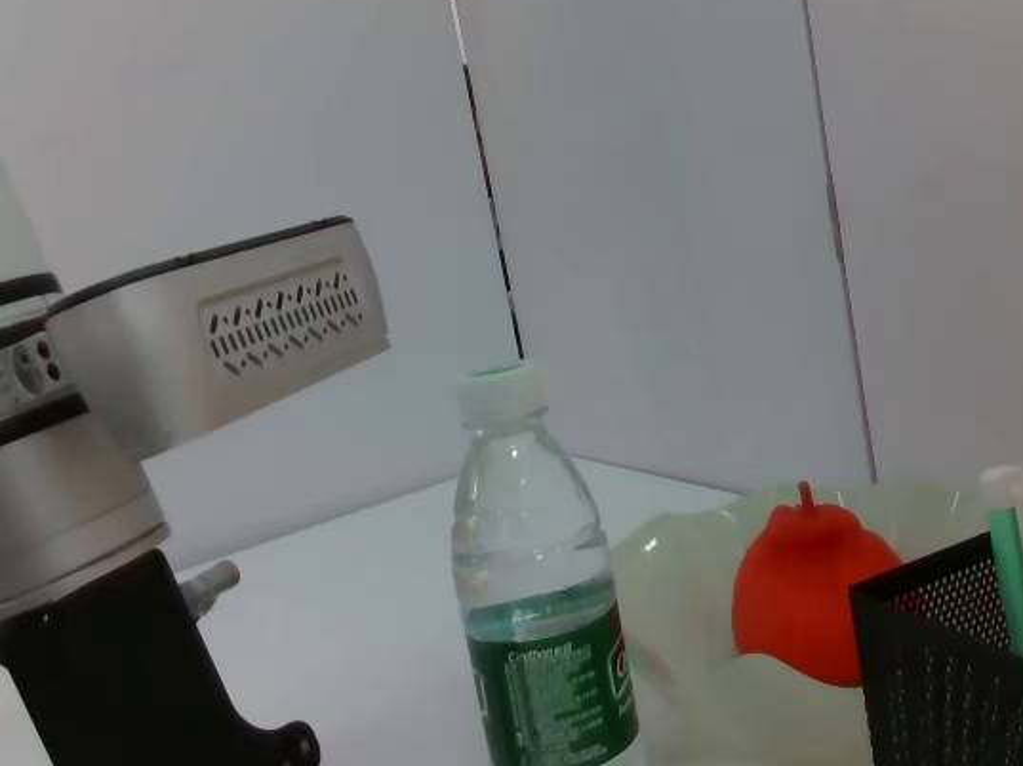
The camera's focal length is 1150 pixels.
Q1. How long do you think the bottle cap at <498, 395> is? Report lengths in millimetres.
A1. 30 millimetres

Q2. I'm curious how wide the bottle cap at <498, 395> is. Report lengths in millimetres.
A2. 20 millimetres

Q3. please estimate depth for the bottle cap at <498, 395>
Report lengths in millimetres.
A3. 418 millimetres

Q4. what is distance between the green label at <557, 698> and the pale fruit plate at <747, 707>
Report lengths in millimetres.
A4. 78 millimetres

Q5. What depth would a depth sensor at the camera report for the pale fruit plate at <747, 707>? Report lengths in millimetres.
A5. 447 millimetres

